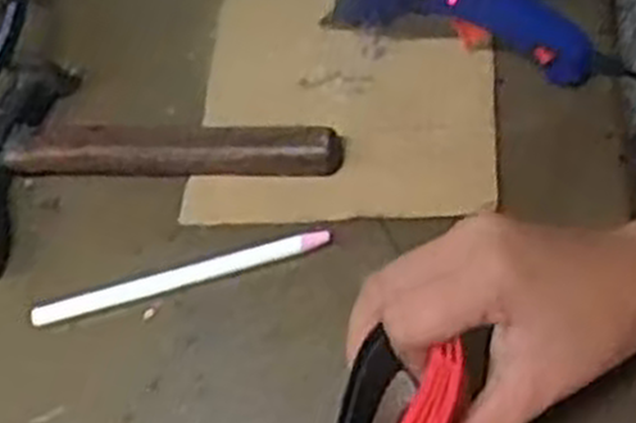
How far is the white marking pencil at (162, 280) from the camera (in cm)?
48.4
